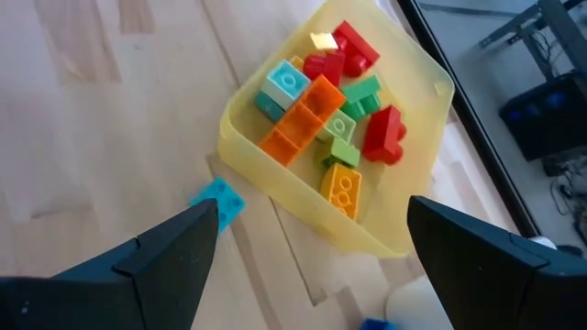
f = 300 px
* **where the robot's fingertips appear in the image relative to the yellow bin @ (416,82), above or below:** below
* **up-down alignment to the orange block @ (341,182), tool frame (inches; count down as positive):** 2.6
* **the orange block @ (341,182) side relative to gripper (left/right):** right
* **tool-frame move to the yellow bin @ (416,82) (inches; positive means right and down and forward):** 6.0, -0.7, 12.0
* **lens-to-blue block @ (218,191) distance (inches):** 9.2
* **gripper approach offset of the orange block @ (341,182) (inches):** 6.9
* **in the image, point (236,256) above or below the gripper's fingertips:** below
